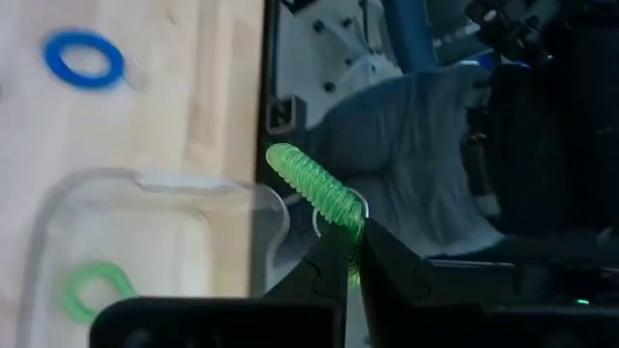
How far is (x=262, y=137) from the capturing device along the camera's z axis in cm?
41.1

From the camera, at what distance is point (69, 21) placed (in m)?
0.264

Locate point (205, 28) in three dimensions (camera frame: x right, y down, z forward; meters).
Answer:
(-0.128, -0.178, 0.372)

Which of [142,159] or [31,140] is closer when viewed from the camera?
[31,140]

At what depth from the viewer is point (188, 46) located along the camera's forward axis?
0.350 m

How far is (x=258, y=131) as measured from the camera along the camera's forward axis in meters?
0.416

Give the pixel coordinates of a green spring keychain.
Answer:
[314,184]

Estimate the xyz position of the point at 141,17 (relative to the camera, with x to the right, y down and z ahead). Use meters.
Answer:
(-0.172, -0.161, 0.313)

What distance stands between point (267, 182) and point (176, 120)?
0.447 feet

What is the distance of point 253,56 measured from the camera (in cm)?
42.8

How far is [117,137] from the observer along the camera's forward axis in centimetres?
28.1

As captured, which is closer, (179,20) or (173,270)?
(173,270)

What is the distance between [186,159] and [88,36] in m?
0.135

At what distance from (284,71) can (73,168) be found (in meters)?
0.303

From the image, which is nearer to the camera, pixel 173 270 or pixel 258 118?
pixel 173 270

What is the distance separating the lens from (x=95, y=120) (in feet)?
0.881

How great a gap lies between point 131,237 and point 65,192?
6.2 cm

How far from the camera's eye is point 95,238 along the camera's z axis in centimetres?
25.6
